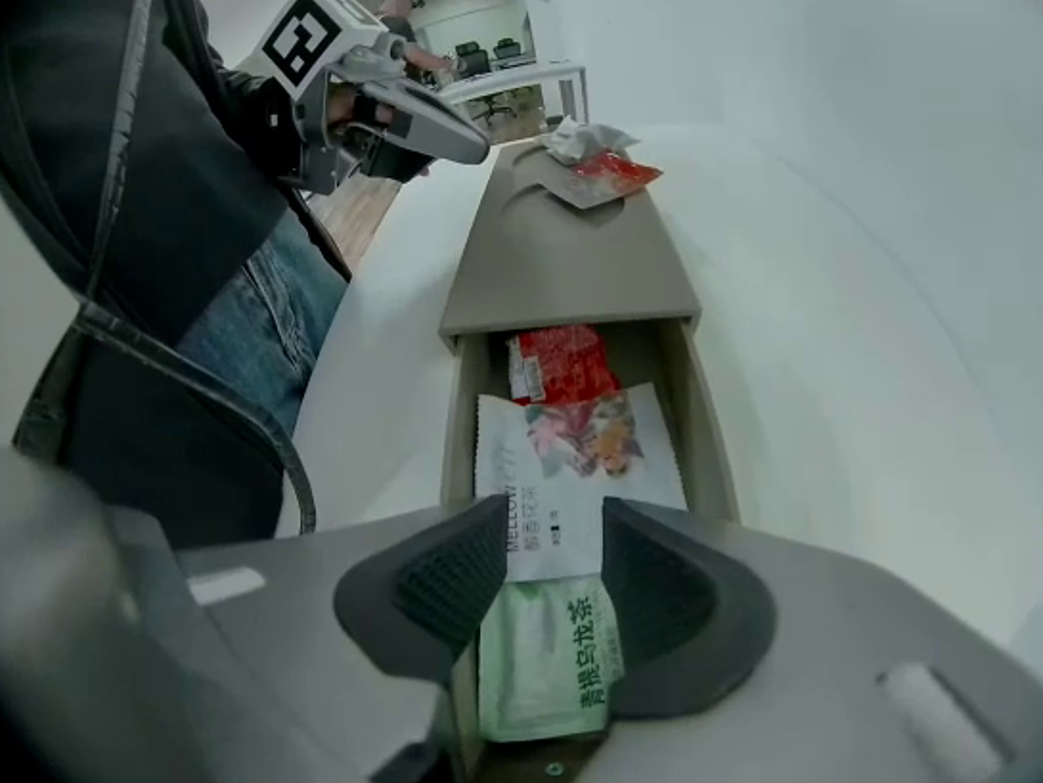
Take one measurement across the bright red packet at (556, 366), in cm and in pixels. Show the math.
Real size ≈ 5.3 cm
Opposite edges: (510, 373), (605, 359)
Apparent size = √((605 − 510)² + (373 − 359)²) = 96 px
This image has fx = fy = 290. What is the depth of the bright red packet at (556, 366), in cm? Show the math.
Depth = focal length × real size ÷ apparent size = 290 × 5.3 ÷ 96 = 16.0 cm
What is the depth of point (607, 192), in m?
0.170
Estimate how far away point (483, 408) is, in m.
0.137
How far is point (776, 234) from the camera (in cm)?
22.7
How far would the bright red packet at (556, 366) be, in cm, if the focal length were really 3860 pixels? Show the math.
Depth = focal length × real size ÷ apparent size = 3860 × 5.3 ÷ 96 = 213.1 cm
